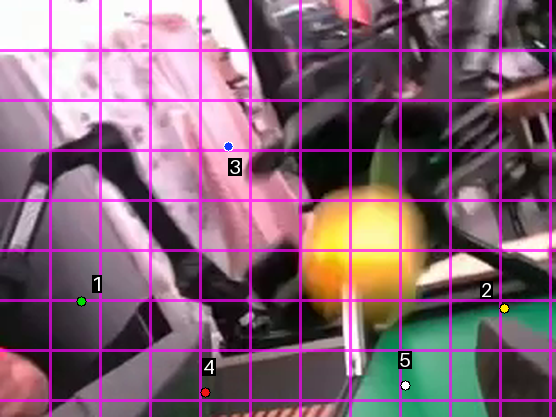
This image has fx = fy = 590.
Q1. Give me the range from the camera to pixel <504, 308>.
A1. I'd estimate 0.74 metres.

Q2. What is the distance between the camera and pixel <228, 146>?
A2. Roughly 3.62 metres.

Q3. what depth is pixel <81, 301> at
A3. Pixel <81, 301> sits about 3.14 metres away.

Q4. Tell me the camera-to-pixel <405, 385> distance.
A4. Roughly 0.69 metres from the viewpoint.

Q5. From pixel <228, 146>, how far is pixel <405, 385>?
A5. About 3.02 metres, straight-line.

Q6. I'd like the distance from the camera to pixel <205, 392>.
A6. Looks like 0.10 metres.

